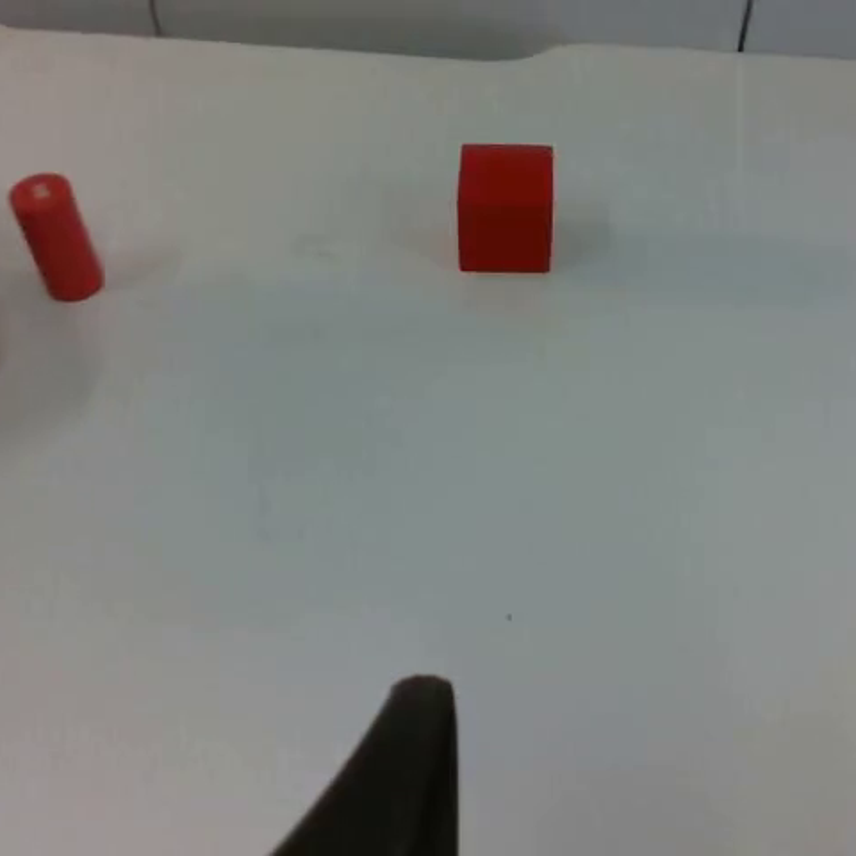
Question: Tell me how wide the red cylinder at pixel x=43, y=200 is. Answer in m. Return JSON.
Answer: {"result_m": 0.027}

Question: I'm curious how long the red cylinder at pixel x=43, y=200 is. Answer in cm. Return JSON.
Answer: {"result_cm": 6.4}

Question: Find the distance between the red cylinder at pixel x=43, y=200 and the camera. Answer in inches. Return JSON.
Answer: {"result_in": 20.6}

